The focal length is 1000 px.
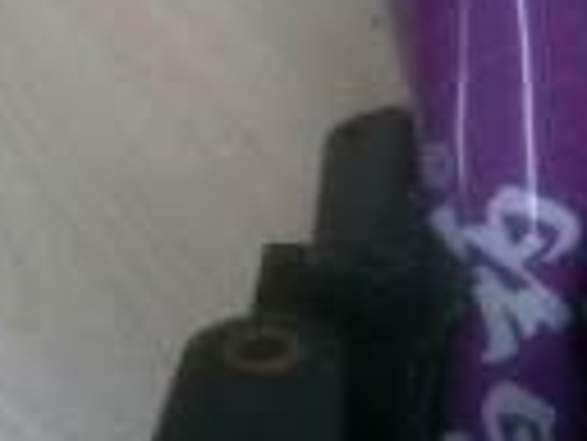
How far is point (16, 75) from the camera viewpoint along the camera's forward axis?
5.51 inches

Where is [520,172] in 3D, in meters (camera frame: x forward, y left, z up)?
(0.076, -0.018, 0.004)

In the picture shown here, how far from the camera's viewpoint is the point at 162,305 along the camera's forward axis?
0.460ft

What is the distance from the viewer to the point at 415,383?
0.076 m

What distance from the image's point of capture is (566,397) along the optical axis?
78mm

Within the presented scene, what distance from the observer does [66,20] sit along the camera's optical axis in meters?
0.139

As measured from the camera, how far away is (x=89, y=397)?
14.2 centimetres

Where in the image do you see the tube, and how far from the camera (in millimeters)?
(515, 6), 74 millimeters

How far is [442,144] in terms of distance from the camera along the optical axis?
0.078m

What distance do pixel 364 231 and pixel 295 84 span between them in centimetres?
6.3

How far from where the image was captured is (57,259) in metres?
0.141

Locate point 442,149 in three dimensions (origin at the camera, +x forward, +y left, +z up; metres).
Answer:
(0.078, -0.012, 0.006)
